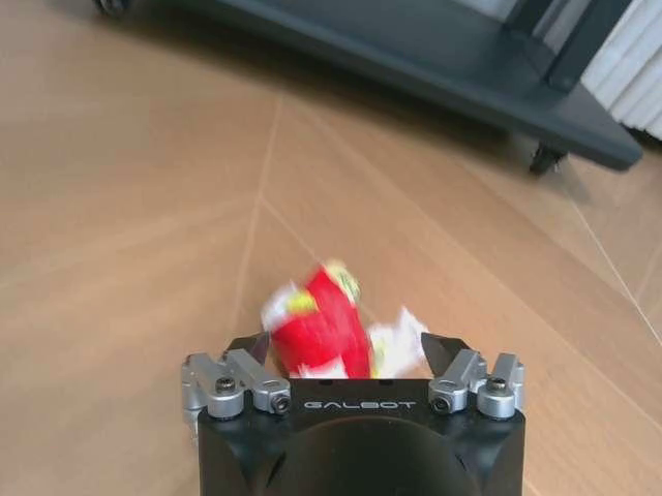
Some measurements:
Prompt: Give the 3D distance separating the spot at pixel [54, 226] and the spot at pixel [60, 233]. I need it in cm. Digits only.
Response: 0.6

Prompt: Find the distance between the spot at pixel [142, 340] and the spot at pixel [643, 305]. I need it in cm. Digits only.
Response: 48.1

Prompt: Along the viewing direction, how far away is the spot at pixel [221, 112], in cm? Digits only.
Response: 39.2

